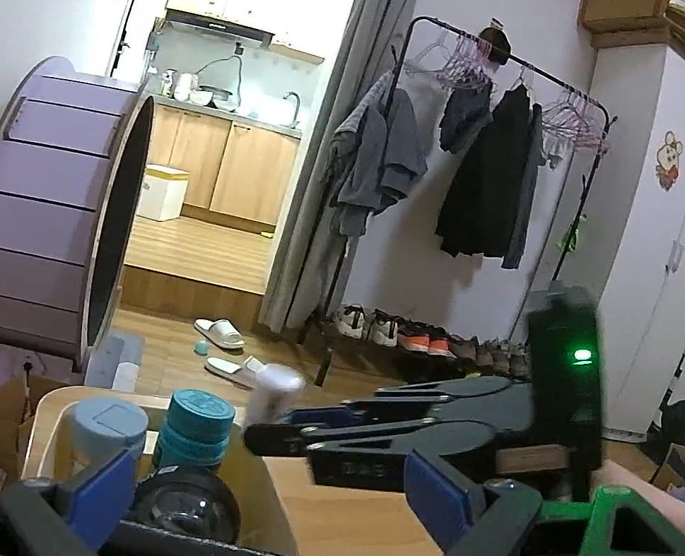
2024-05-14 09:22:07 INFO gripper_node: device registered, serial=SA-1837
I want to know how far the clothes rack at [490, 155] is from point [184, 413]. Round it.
approx. 182 centimeters
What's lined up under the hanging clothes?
A row of shoes is lined up under the hanging clothes.
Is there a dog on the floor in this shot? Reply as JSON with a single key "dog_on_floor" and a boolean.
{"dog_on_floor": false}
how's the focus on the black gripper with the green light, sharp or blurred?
Somewhat motion-blurred
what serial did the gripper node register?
The gripper node registered serial SA-1837.
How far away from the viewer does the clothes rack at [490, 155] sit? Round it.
approx. 191 centimeters
